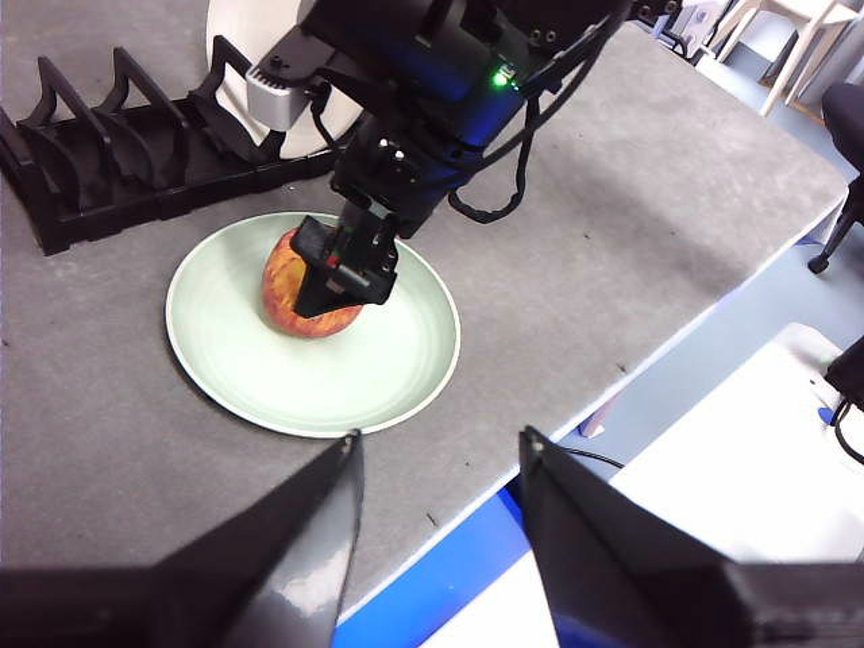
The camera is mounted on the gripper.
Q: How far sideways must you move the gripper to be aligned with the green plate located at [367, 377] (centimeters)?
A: left by 5.2
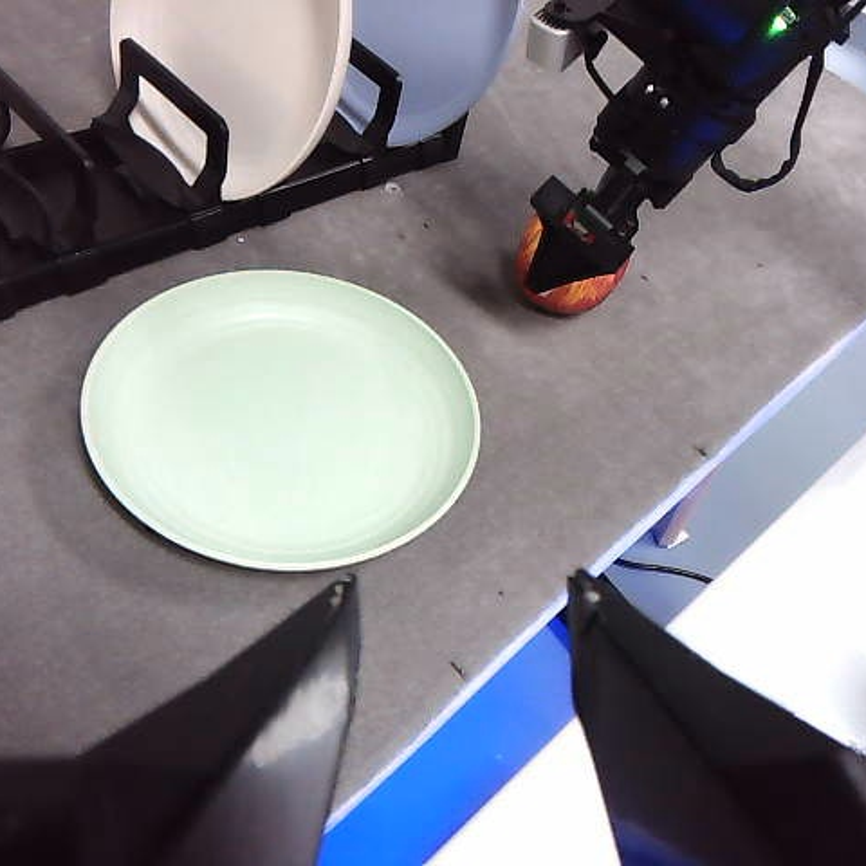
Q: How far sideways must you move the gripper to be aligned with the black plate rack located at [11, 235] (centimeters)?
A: left by 25.2
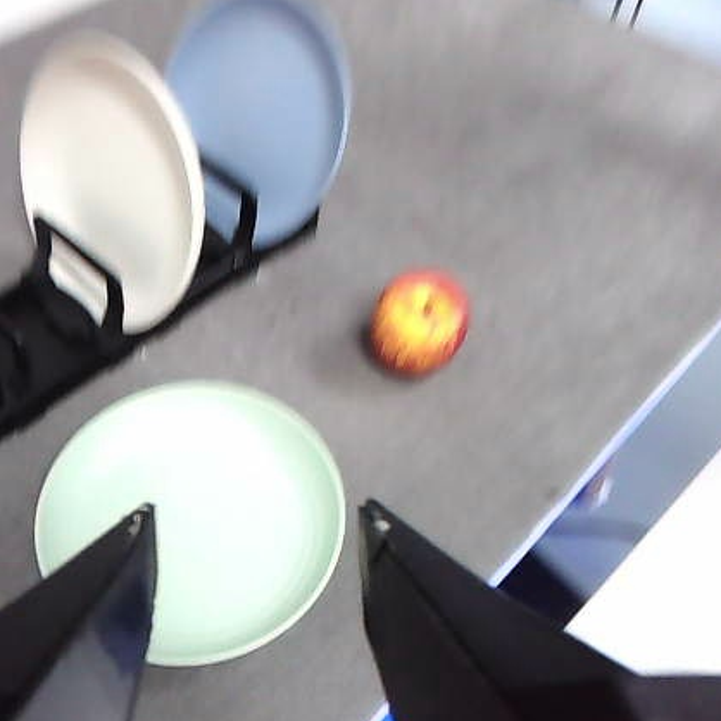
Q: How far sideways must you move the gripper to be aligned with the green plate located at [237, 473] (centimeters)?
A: left by 1.6
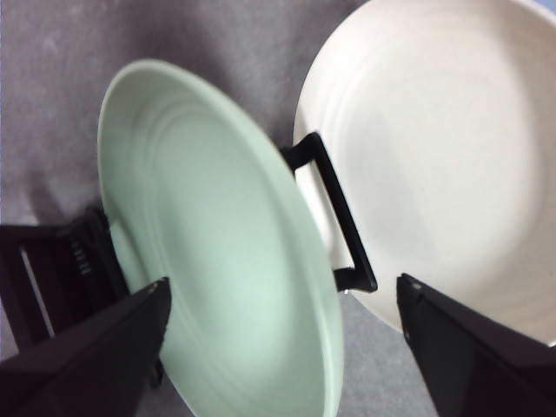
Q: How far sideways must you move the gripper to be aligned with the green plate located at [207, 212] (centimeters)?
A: left by 4.0
